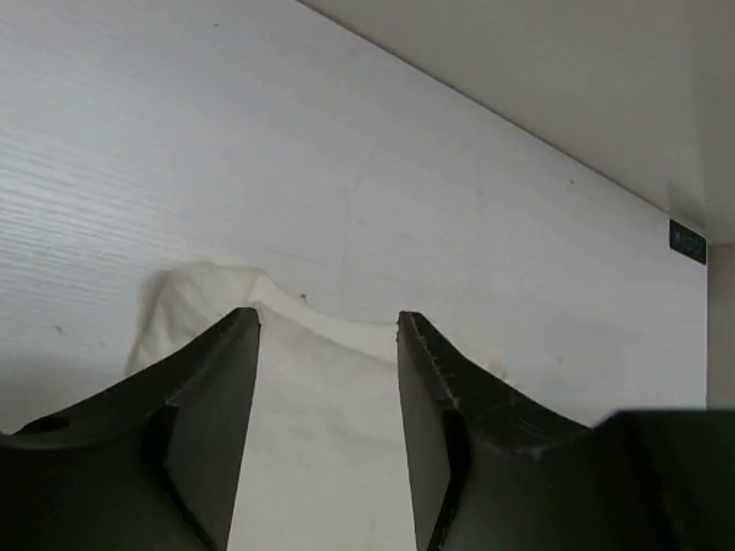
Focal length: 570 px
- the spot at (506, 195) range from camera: 0.44 meters
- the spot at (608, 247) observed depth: 0.54 meters
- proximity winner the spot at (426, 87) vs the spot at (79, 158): the spot at (79, 158)
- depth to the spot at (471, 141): 0.41 meters
